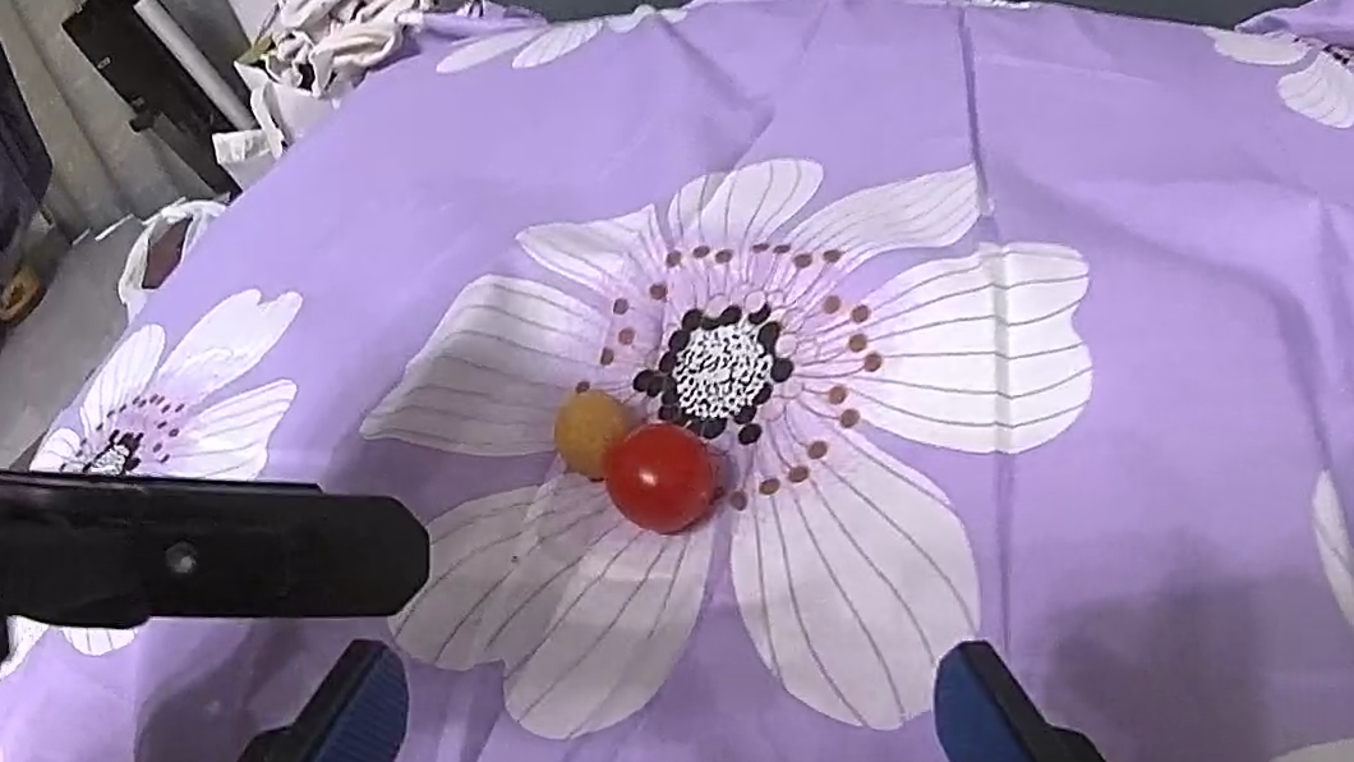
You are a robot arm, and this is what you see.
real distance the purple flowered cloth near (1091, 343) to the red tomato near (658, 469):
0.136 metres
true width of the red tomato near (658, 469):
0.032 metres
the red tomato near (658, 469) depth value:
0.226 metres
